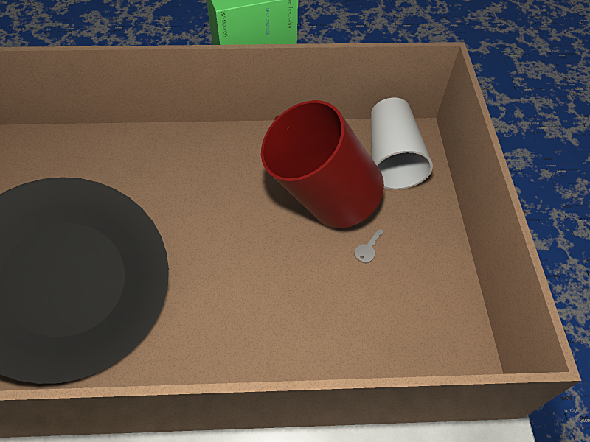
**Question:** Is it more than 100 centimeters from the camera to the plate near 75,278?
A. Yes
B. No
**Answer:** B. No

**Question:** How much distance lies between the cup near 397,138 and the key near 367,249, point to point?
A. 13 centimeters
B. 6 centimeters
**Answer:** A. 13 centimeters

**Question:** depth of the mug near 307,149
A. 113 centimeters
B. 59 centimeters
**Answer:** B. 59 centimeters

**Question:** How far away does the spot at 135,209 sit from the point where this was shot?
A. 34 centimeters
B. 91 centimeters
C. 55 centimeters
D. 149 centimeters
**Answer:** C. 55 centimeters

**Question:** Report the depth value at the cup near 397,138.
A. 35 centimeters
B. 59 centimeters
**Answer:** B. 59 centimeters

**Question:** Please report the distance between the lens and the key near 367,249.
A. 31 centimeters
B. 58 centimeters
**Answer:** B. 58 centimeters

